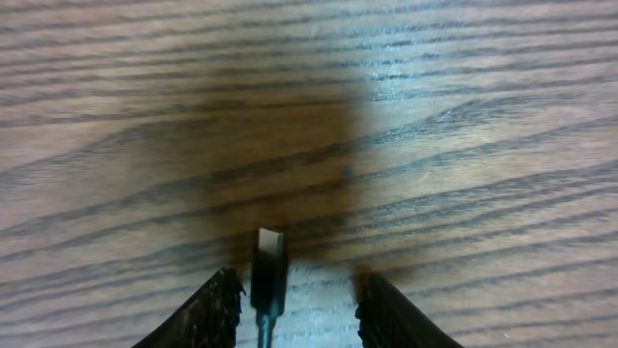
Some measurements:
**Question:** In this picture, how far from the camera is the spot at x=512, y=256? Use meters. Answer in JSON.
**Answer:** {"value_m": 0.099}

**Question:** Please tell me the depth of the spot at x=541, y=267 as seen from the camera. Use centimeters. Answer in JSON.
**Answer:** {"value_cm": 9.9}

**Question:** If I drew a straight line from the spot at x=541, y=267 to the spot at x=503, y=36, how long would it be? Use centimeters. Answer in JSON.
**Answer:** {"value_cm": 7.3}

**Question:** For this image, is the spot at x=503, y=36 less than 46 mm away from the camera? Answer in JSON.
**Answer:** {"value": false}

